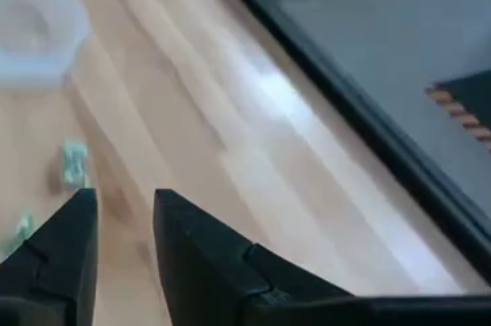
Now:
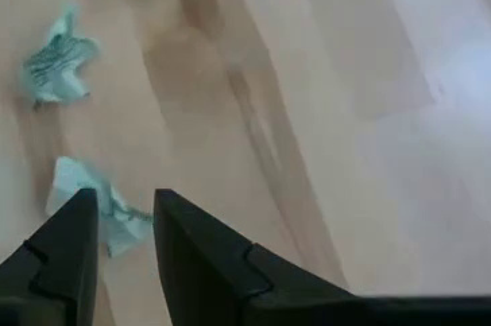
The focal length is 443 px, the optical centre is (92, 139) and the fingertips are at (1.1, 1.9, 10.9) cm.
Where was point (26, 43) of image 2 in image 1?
[2, 236]
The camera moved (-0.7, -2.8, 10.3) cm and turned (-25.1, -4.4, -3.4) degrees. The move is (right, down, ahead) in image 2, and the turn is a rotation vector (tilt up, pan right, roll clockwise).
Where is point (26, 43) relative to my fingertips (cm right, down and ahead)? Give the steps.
Match in image 1: (2, 236)
Lens distortion: small, but the shift is too small to rely on once the turn is undone
Depth by eye: about 20.2 cm
Right of the camera = (x - centre x) * depth / focal length = (26 - 92) * 20.2 / 443 = -3.0 cm
Down from the camera = (y - centre y) * depth / focal length = (43 - 139) * 20.2 / 443 = -4.4 cm
Offset = (right, down, depth) - fingertips = (-3.0, -4.4, 20.2) - (1.1, 1.9, 10.9) = (-4.1, -6.3, 9.3) cm
Is that point where the fingertips would close? no
